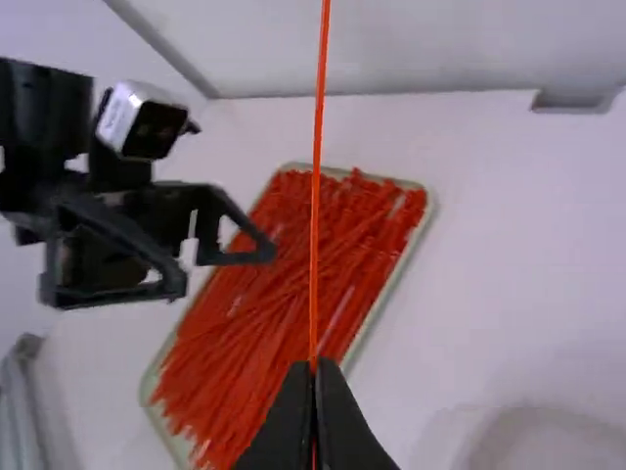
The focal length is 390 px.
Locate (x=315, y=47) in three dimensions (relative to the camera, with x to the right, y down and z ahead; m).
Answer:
(0.002, -0.275, 0.547)

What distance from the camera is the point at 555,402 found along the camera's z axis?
0.25 m

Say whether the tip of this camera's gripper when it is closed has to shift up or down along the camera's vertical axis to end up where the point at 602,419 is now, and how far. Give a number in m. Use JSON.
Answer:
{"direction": "down", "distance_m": 0.076}

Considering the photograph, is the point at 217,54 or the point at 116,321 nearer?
the point at 116,321

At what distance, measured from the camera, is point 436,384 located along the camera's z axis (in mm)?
299

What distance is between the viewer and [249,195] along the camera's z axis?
0.59 meters

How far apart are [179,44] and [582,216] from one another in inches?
30.52

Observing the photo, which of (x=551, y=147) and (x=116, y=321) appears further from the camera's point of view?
(x=116, y=321)

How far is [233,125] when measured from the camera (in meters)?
0.74

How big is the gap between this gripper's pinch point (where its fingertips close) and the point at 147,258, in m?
0.14

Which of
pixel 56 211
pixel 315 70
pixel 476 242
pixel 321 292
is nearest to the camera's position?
pixel 56 211

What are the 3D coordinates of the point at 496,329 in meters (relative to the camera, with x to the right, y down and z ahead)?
(0.140, 0.069, 0.294)

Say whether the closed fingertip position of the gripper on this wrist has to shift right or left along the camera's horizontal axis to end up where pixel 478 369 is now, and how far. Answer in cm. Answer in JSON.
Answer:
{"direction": "right", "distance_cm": 12.3}

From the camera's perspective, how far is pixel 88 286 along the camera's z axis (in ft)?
0.70

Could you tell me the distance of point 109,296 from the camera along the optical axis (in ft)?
0.68

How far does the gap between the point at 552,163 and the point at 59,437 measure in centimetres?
72.7

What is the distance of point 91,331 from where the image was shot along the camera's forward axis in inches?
26.30

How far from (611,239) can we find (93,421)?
2.107 feet

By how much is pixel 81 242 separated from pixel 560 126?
393mm

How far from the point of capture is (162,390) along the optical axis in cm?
47.8

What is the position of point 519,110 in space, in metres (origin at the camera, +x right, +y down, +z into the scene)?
(0.206, -0.130, 0.382)

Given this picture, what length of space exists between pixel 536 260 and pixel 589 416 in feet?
0.37

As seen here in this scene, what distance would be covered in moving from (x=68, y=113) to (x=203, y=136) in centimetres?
55.2

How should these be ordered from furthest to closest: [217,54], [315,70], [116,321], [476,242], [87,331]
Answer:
[217,54], [87,331], [116,321], [315,70], [476,242]

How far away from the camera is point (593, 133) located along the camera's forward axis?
0.33m

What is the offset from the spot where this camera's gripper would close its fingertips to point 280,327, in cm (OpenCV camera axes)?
(-3.6, 5.7, 30.6)

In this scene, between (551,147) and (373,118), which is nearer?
(551,147)
